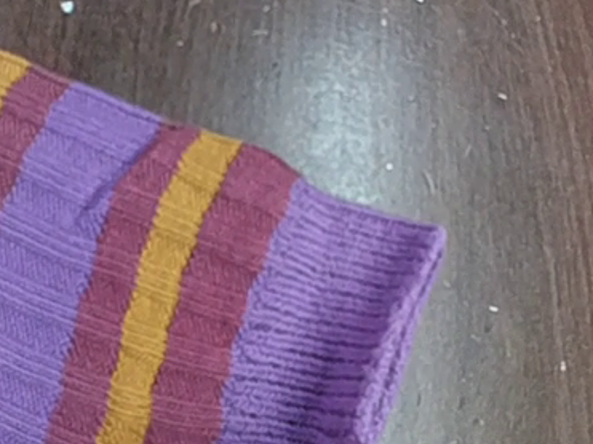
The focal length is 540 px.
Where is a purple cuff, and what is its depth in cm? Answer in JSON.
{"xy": [320, 355], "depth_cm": 10.6}
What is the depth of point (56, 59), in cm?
10.6
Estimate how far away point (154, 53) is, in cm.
11.7
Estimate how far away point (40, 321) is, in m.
0.090
